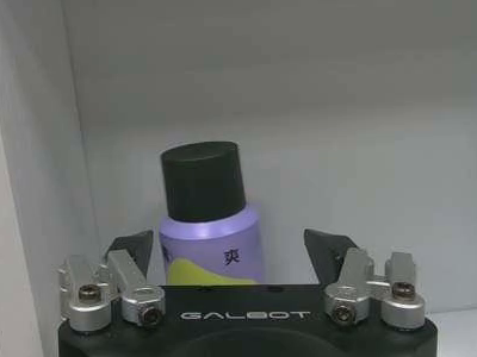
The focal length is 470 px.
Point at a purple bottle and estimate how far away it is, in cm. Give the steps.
Location: (210, 231)
Edges: (165, 219), (254, 210)
Size in pixels = sqrt((254 - 165)^2 + (219 - 210)^2) = 89 px
Actual size ≈ 3.9 cm
Distance from the camera = focal length * actual size / size in pixels = 470 * 3.9 / 89 = 20.6 cm
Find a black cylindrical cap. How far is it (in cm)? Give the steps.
Location: (202, 171)
Edges: (164, 187), (241, 177)
Size in pixels = sqrt((241 - 164)^2 + (187 - 177)^2) = 78 px
Actual size ≈ 3.3 cm
Distance from the camera = focal length * actual size / size in pixels = 470 * 3.3 / 78 = 19.9 cm
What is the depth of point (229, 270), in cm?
19.2
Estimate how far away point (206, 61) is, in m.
0.25
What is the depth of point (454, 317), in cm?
26.2
